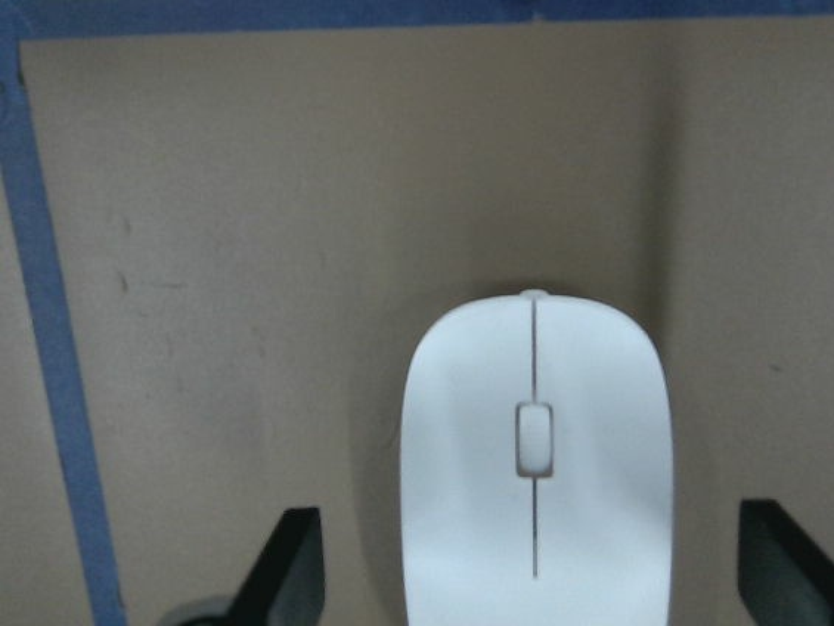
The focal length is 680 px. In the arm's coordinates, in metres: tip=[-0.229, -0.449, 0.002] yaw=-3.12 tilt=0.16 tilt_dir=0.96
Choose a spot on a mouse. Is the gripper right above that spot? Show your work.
Mouse: at (536, 425)
Where the gripper would land: (527, 523)
Offset right in the picture ≈ 0.003 m
Offset up in the picture ≈ 0.030 m
Picture right, in the arm's axes = (cos(yaw), sin(yaw)) = (cos(-3.12), sin(-3.12)) = (-1.000, -0.022)
Picture up, in the arm's axes = (-sin(yaw), cos(yaw)) = (0.022, -1.000)
Move = offset right × picture right + offset up × picture up = 0.003 × (-1.000, -0.022) + 0.030 × (0.022, -1.000) = (-0.002, -0.030) m
Goal = tip + move = (-0.229, -0.449) + (-0.002, -0.030) = (-0.231, -0.479) m
Distance to move = √((-0.002)² + (-0.030)²) = 0.030 m
Lined up (within 0.02 m)? 0.030 ≥ 0.02, so no
